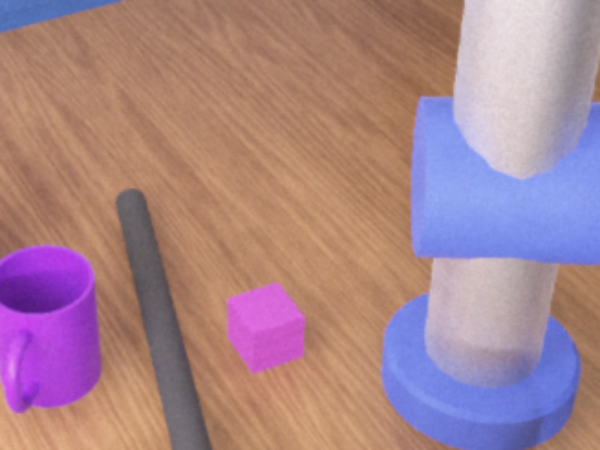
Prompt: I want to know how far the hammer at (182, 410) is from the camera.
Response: about 79.2cm

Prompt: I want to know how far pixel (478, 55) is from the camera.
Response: about 66.9cm

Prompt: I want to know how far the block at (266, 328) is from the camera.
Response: about 83.5cm

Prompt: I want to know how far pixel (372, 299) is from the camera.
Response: about 92.0cm

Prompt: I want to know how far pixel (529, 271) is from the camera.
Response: about 75.0cm

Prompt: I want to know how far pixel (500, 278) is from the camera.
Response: about 75.1cm

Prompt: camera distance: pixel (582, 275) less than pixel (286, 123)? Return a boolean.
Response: true

